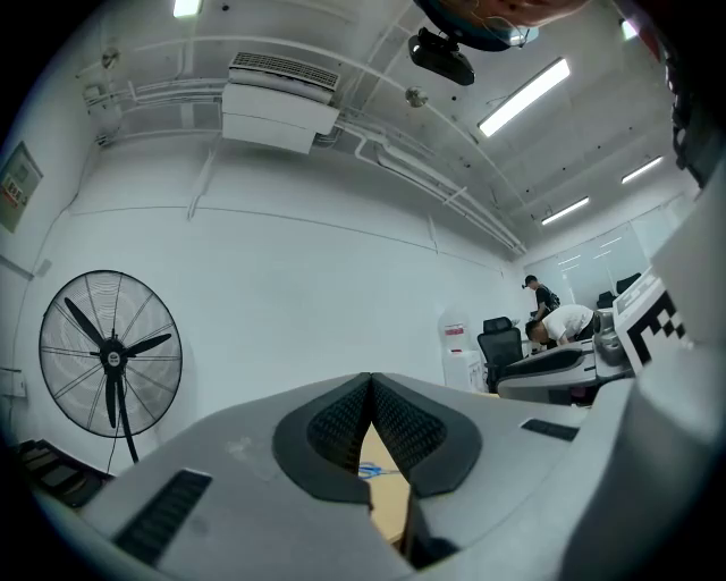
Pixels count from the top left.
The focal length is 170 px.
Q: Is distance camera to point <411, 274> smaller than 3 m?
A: yes
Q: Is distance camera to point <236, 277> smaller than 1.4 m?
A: yes
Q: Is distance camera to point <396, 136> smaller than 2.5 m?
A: yes
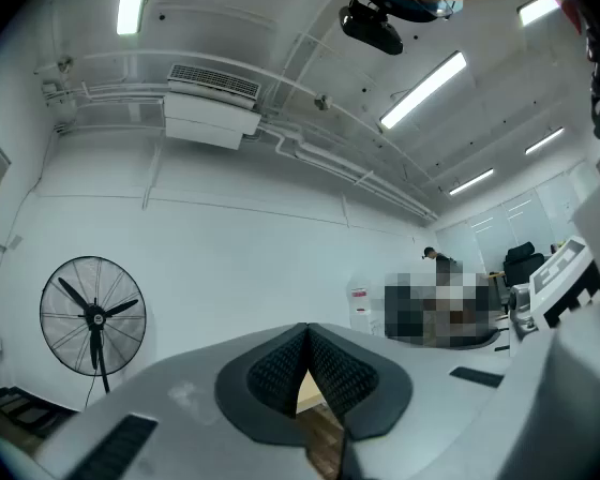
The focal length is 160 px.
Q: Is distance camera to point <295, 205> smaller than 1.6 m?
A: no
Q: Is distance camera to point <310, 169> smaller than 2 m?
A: no
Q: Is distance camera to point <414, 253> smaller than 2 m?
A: no
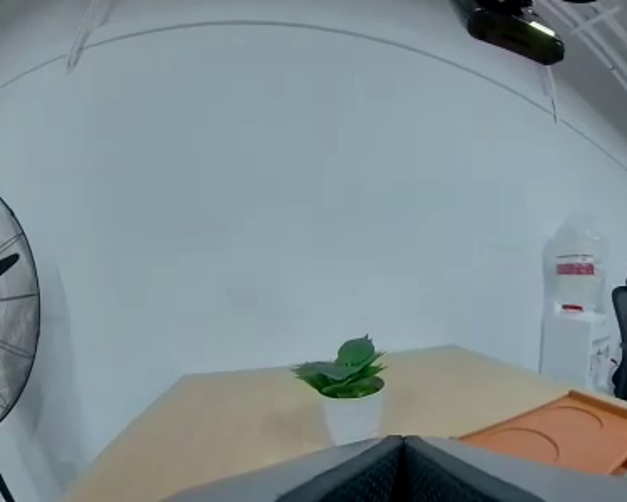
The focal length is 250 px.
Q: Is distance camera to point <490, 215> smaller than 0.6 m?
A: no
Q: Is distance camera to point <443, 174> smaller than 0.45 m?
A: no
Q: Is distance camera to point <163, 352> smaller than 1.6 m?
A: yes
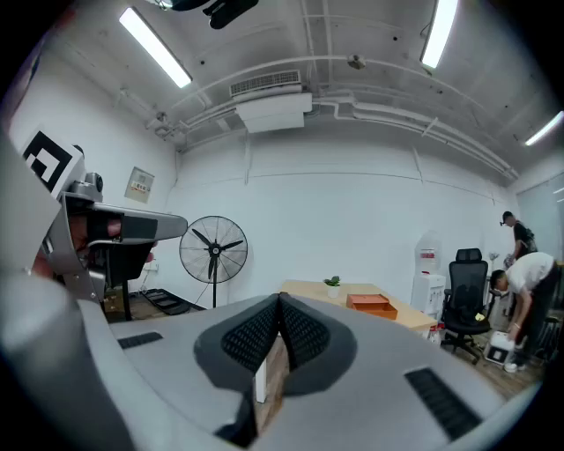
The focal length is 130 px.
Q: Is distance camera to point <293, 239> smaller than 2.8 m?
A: yes
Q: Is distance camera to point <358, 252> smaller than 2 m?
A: yes
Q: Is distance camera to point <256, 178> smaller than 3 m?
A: yes
